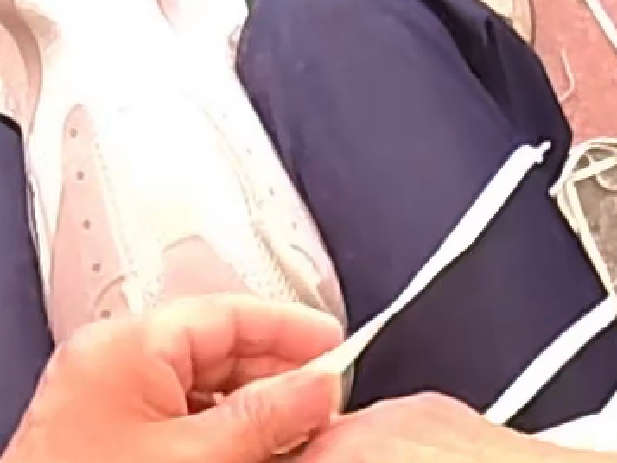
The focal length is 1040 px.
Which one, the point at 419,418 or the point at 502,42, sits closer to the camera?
the point at 419,418

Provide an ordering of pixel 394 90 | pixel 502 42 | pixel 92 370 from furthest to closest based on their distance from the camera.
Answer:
1. pixel 502 42
2. pixel 394 90
3. pixel 92 370

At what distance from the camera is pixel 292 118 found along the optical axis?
428mm

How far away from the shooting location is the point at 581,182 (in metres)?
0.89

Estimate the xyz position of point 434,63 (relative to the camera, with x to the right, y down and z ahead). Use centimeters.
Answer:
(5.3, -7.1, 43.5)

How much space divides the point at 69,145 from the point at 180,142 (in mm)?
41

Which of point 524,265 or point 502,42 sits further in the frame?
point 502,42

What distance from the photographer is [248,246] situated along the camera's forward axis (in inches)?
15.82

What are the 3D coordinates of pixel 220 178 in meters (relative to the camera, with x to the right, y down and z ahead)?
(-0.032, -0.020, 0.402)

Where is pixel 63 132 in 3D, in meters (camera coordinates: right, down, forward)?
(-0.091, -0.038, 0.410)

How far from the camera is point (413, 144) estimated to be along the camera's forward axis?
0.42m

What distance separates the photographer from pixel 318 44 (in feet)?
1.39

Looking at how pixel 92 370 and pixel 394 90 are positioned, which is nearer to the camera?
pixel 92 370

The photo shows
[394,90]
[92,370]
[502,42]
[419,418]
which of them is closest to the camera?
[92,370]

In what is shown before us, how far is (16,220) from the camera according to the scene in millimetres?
428

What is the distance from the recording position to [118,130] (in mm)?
406

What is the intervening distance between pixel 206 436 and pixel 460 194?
169mm

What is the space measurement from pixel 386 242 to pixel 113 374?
156mm

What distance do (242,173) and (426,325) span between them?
9.5 cm

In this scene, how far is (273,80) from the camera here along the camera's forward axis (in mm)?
435

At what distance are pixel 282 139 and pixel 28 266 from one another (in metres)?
0.11

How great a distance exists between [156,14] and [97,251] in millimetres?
101

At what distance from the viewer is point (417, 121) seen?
419 millimetres
